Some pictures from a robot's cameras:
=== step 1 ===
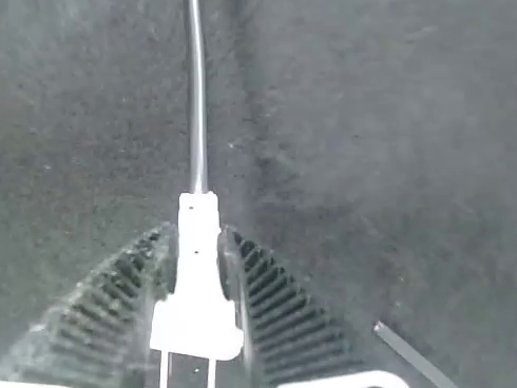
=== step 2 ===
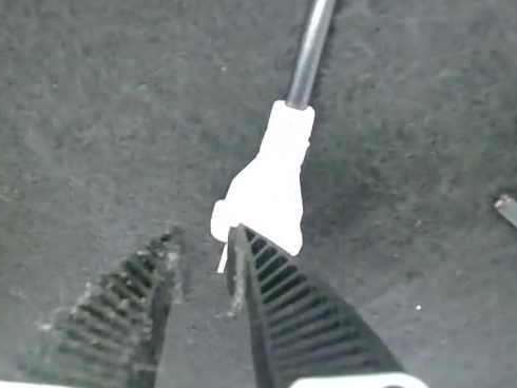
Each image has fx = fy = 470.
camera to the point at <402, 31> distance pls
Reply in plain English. Around 3.9 inches.
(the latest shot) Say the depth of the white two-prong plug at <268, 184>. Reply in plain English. I'd say 4.7 inches.
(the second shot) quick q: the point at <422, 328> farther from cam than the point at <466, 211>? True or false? True
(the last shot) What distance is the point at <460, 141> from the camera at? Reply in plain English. About 4.4 inches.
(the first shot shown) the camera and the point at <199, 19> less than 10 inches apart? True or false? True
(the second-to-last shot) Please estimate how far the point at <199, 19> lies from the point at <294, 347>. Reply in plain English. Best guess: 3.6 inches.
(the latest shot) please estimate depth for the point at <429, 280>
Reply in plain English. Close to 5.5 inches.
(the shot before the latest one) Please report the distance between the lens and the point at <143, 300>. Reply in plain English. I'd estimate 3.9 inches.
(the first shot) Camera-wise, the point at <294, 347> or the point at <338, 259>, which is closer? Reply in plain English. The point at <294, 347> is closer.
